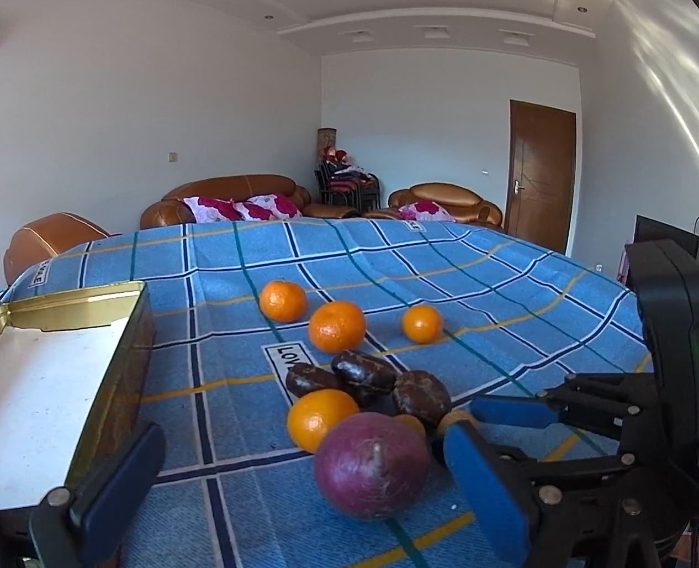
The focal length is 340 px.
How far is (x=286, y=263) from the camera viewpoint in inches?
18.07

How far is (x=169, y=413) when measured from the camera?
18.8 centimetres

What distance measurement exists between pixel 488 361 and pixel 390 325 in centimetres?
10.5

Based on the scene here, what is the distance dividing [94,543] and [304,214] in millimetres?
3525

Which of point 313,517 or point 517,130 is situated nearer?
point 313,517

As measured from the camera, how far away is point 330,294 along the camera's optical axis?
0.399 meters

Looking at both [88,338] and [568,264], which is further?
[568,264]

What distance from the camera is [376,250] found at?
521 mm

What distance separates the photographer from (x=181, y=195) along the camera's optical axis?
252.1 centimetres

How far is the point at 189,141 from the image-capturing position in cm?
266.2

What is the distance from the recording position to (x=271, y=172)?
376.7 cm

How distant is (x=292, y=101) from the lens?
3.853 m

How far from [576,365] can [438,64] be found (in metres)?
4.614

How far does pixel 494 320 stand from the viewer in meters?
0.359

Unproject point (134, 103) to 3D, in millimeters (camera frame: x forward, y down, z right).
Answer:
(2052, -1560, -1653)

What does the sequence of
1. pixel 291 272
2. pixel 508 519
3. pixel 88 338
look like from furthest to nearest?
pixel 291 272 → pixel 88 338 → pixel 508 519

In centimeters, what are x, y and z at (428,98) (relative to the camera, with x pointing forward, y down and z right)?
(385.5, -242.4, 108.4)

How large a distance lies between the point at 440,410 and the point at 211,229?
16.37 inches

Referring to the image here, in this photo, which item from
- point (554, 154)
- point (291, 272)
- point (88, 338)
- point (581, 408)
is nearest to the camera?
point (581, 408)

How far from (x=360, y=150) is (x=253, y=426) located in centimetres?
465.1

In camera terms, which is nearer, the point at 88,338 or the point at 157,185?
the point at 88,338

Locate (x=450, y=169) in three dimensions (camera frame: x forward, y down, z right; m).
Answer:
(4.020, -1.469, 1.314)

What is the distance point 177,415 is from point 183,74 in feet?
10.789
